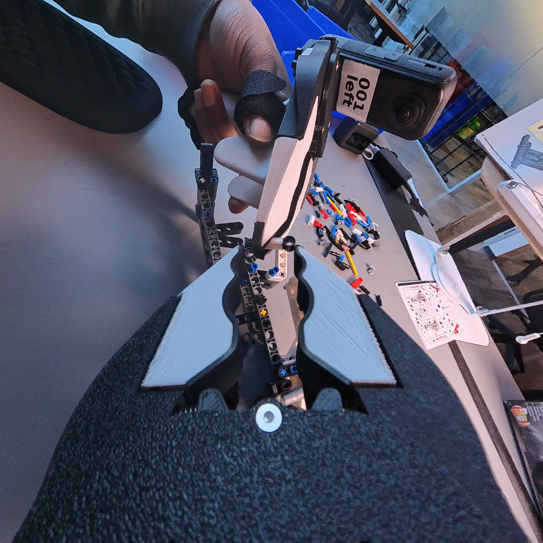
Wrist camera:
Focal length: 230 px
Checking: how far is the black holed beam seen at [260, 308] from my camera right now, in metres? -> 0.157 metres
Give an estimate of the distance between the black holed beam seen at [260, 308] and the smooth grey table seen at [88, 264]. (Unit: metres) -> 0.139 metres
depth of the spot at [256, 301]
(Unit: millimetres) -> 156 millimetres
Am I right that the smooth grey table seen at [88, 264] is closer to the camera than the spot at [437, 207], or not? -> Yes
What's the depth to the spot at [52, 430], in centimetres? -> 13.1 centimetres
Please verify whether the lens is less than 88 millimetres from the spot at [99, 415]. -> Yes
